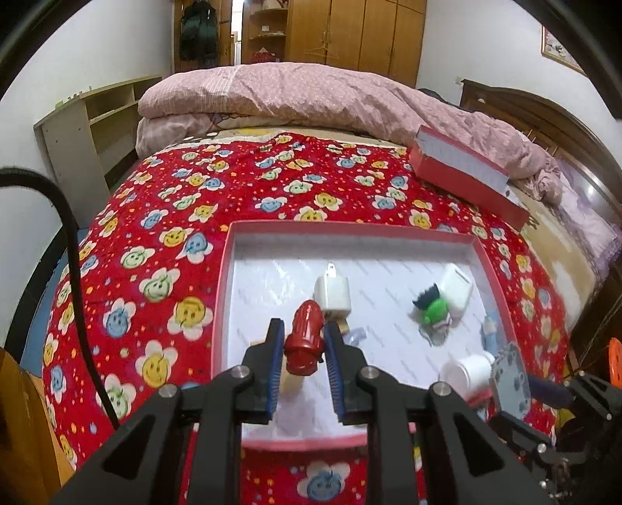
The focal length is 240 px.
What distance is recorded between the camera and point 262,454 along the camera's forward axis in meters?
0.129

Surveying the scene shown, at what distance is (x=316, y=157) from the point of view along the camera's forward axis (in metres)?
0.410

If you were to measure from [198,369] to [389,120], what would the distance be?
759 millimetres

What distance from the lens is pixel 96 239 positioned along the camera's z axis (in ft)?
0.772

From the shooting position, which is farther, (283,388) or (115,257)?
(115,257)

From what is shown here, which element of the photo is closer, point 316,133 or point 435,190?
point 435,190

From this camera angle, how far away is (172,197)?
295 millimetres

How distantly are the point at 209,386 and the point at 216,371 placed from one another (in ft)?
0.243

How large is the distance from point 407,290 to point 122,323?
267mm

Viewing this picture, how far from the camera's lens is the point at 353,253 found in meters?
0.230

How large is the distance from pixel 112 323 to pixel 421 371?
276 mm

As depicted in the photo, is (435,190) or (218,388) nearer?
(218,388)

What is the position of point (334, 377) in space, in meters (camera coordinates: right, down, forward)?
(0.013, 0.042, 0.082)

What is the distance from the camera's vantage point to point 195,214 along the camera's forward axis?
263 millimetres

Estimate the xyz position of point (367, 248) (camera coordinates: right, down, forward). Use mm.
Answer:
(67, -17, 232)

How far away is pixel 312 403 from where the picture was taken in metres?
0.153

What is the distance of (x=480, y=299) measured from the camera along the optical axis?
0.718 feet
